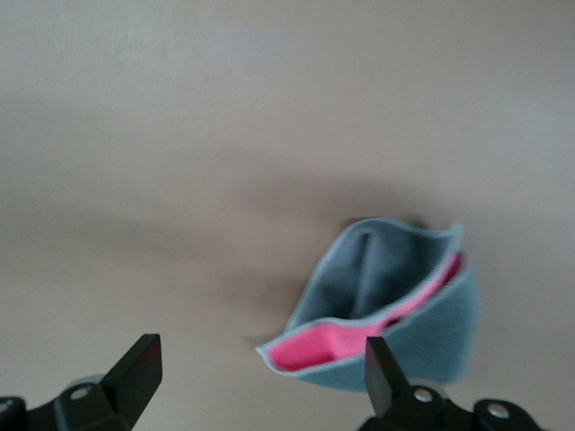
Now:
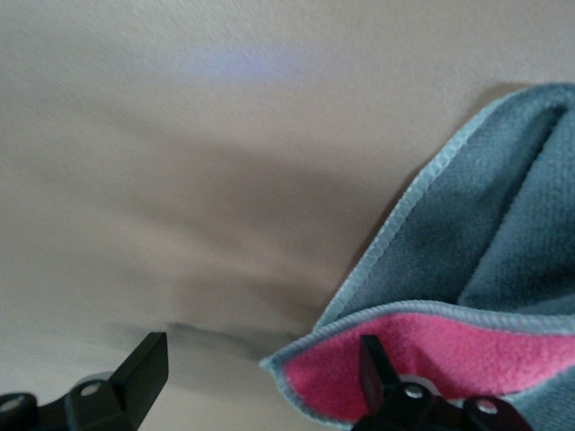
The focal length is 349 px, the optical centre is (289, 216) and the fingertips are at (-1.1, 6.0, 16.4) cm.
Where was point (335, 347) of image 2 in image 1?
[293, 340]
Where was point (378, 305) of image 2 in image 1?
[311, 320]
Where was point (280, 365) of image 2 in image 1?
[266, 351]
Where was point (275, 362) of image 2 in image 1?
[265, 351]
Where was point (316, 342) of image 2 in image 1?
[285, 339]
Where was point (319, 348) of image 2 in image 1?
[286, 341]
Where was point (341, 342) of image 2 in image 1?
[296, 338]
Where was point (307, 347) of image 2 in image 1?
[281, 341]
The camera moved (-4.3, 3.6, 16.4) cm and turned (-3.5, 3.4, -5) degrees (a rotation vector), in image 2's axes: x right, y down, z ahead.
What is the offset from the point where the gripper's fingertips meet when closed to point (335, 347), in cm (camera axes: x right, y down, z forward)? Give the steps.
Same point in image 1: (293, 340)
Lens distortion: small
Corrected for the turn = (293, 340) rotated by (3.5, -3.4, 5) degrees = (263, 316)
Disparity in x = 263 - 335 = -72 px
Pixels from centre = 263 - 289 = -26 px
Depth = (focal length · move right - pixels from centre · move ahead) / disparity = (349 · (-4.3) - (-26) · 16.4) / (-72) = (-1500.7 - (-426.4)) / (-72) = -1074.3 / (-72) = 14.9 cm
Right of the camera = (x - centre x) · depth / focal length = (335 - 289) · 14.9 / 349 = 2.0 cm
Down from the camera = (y - centre y) · depth / focal length = (347 - 216) · 14.9 / 349 = 5.6 cm
Offset = (right, down, depth) - fingertips = (2.0, 5.6, 14.9) - (-1.1, 6.0, 16.4) = (3.1, -0.4, -1.5) cm
Would the fingertips close on that exact spot? maybe
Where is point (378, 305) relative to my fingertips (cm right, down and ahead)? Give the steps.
Same point in image 1: (311, 320)
Lens distortion: small
Corrected for the turn = (311, 320) rotated by (3.5, -3.4, 5) degrees = (282, 298)
Disparity in x = 282 - 378 = -96 px
Pixels from centre = 282 - 289 = -7 px
Depth = (focal length · move right - pixels from centre · move ahead) / disparity = (349 · (-4.3) - (-7) · 16.4) / (-96) = (-1500.7 - (-114.8)) / (-96) = -1385.9 / (-96) = 14.4 cm
Right of the camera = (x - centre x) · depth / focal length = (378 - 289) · 14.4 / 349 = 3.7 cm
Down from the camera = (y - centre y) · depth / focal length = (305 - 216) · 14.4 / 349 = 3.7 cm
Offset = (right, down, depth) - fingertips = (3.7, 3.7, 14.4) - (-1.1, 6.0, 16.4) = (4.8, -2.3, -2.0) cm
Would the fingertips close on that exact spot? no
